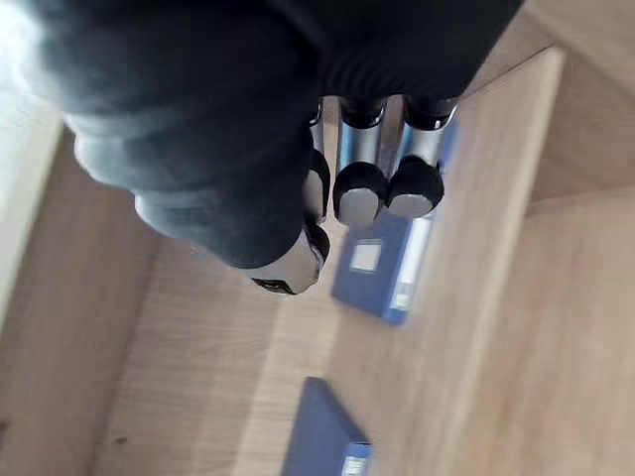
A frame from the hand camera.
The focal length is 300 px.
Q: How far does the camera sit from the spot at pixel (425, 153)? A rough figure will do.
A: ~128 millimeters
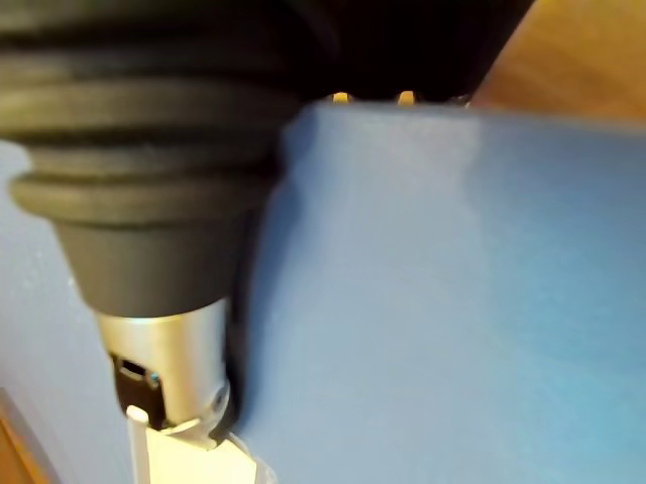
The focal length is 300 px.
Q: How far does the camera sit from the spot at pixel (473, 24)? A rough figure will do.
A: ~64 millimeters
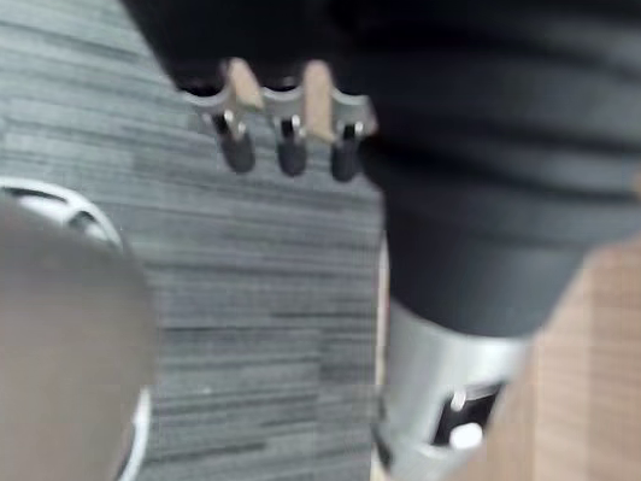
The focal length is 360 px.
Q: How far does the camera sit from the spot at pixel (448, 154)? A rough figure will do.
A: ~48 millimeters
